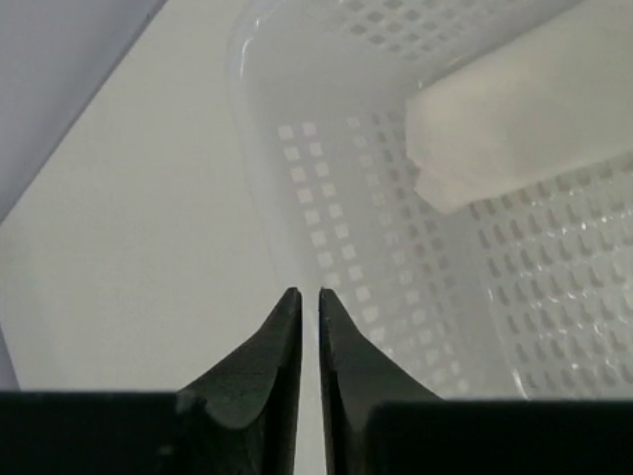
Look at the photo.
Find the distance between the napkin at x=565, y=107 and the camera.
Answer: Approximately 24.3 centimetres
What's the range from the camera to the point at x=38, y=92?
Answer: Approximately 51.0 centimetres
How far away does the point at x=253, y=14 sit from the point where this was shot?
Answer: Approximately 23.2 centimetres
